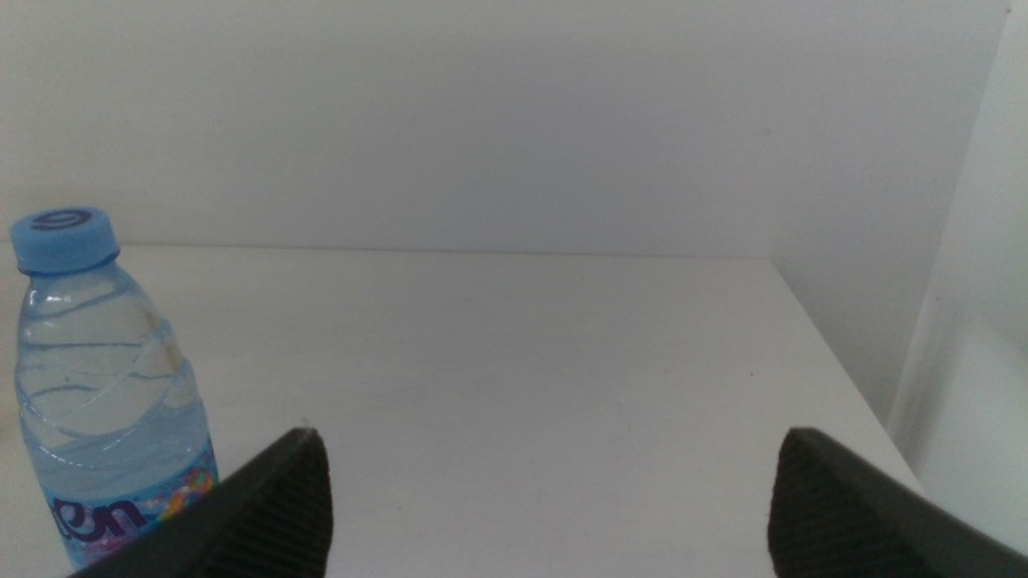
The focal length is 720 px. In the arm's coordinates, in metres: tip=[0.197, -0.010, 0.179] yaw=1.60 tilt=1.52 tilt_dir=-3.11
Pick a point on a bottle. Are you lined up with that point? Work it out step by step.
Bottle: at (116, 434)
Where the gripper would land if it went straight down: below the picture
Offset right in the picture ≈ -0.154 m
Offset up in the picture ≈ 0.131 m
Picture right, in the arm's axes = (cos(yaw), sin(yaw)) = (cos(1.60), sin(1.60)) = (-0.029, 1.000)
Picture up, in the arm's axes = (-sin(yaw), cos(yaw)) = (-1.000, -0.029)
Move = offset right × picture right + offset up × picture up = -0.154 × (-0.029, 1.000) + 0.131 × (-1.000, -0.029) = (-0.127, -0.158) m
Target = tip + move = (0.197, -0.010) + (-0.127, -0.158) = (0.070, -0.168) m
Distance to move = √((-0.127)² + (-0.158)²) = 0.203 m
Lined up (within 0.02 m)? 0.203 ≥ 0.02, so no
